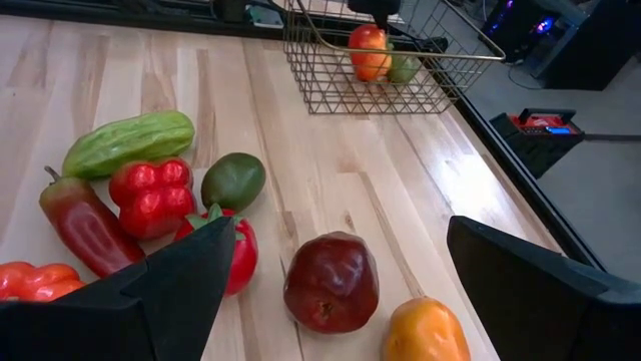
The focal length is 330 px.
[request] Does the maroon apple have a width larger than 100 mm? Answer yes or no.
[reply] no
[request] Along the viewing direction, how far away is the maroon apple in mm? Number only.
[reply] 234
